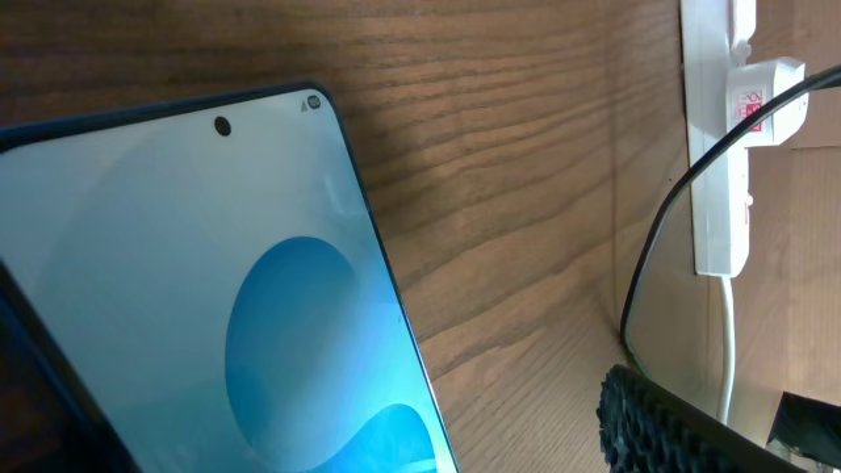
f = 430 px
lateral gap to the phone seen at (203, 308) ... 4.6 cm left
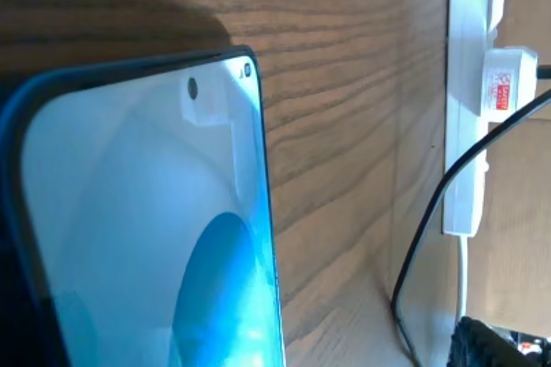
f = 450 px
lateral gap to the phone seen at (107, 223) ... 2.8 cm left
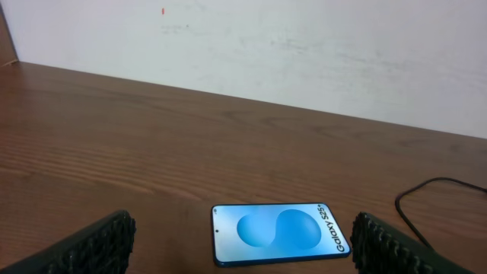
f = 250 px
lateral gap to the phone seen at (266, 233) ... 2.5 cm right
